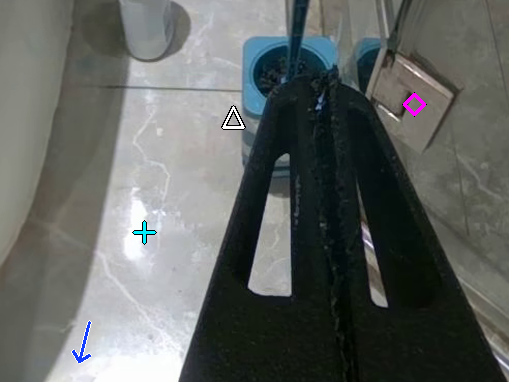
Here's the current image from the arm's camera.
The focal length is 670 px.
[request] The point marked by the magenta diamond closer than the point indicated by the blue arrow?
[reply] yes
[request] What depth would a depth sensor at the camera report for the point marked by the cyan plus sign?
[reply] 0.74 metres
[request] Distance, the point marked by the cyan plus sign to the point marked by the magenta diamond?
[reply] 0.37 metres
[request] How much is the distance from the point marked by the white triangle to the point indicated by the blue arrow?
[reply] 0.33 metres
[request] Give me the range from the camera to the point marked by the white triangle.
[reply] 0.81 metres
